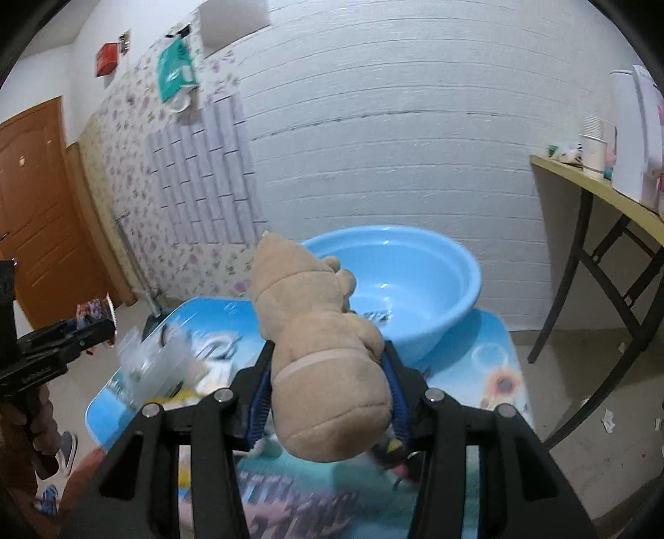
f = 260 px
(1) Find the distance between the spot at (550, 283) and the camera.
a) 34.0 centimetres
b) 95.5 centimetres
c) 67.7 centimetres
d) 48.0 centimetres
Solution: c
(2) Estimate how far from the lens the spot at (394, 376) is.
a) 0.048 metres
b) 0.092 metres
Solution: b
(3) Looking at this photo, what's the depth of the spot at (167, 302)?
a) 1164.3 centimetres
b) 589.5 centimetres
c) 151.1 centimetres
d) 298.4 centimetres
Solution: c
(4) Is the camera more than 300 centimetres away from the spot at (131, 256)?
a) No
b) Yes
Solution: a
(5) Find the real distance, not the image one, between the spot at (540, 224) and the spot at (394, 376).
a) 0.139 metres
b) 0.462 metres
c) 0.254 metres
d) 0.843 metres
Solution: d
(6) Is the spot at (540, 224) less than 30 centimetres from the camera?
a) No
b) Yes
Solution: a
